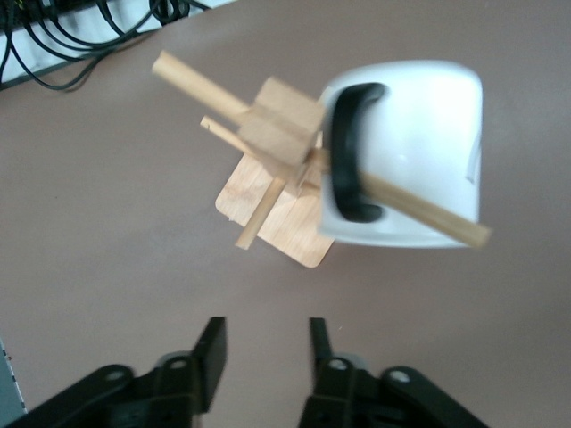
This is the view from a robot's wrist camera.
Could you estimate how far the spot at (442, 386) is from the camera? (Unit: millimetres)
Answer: In this image, the depth of the spot at (442, 386) is roughly 463 millimetres.
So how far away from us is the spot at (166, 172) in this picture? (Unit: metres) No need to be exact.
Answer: In this image, the depth of the spot at (166, 172) is roughly 0.47 metres.
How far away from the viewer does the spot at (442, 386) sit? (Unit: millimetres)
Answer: From where the picture was taken, the spot at (442, 386) is about 463 millimetres away.
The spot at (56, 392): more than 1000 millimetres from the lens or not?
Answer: no
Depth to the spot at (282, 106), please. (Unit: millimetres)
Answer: The range from the camera to the spot at (282, 106) is 128 millimetres.
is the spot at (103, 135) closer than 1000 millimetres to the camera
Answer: yes
